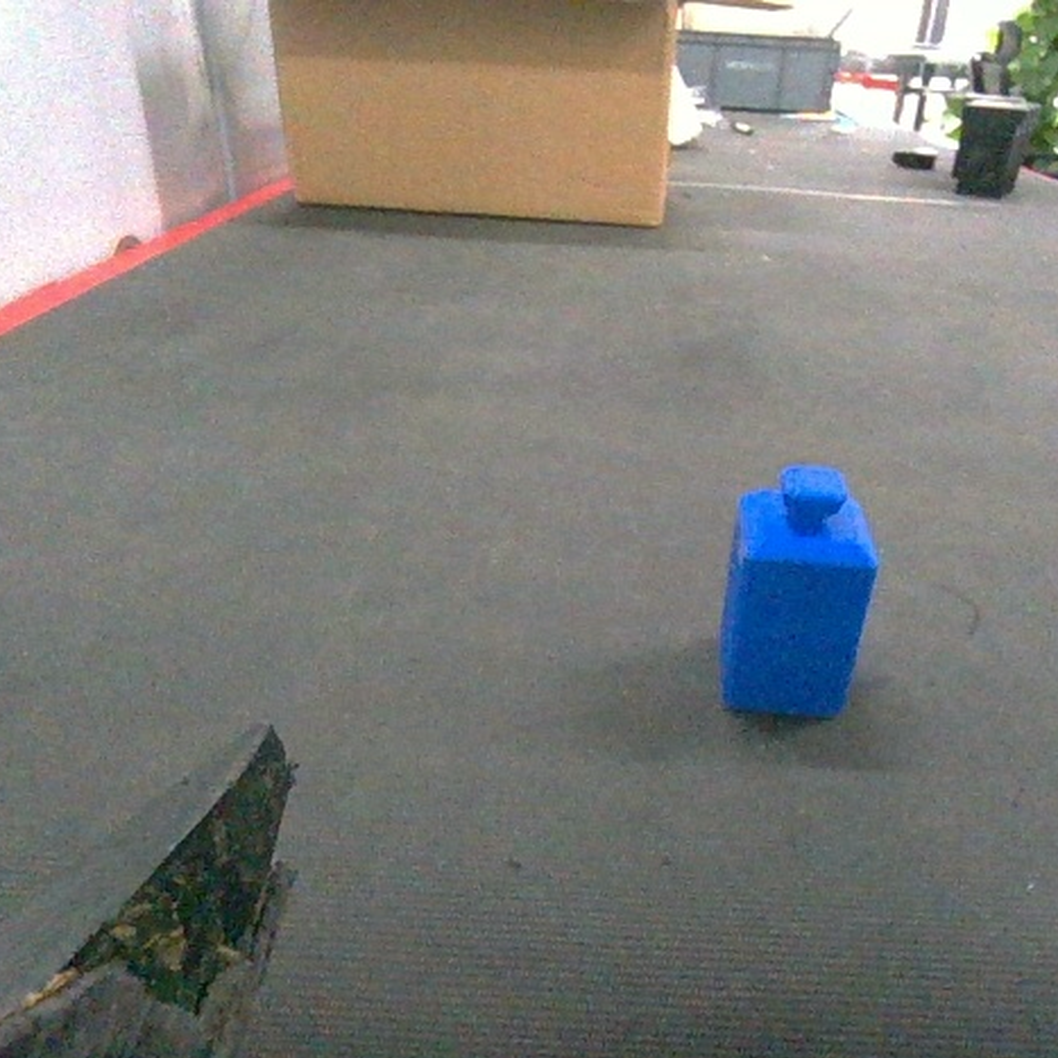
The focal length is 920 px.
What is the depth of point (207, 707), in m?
0.34
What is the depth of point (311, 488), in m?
0.49
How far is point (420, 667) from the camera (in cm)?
36.2
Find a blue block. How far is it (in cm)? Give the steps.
Location: (798, 594)
Edges: (782, 714), (817, 467)
Apparent span = √((817 − 782)² + (714 − 467)²) = 249 px
Physical span ≈ 9.3 cm
Distance from the camera = focal length × physical span ÷ apparent span = 920 × 9.3 ÷ 249 = 34.4 cm
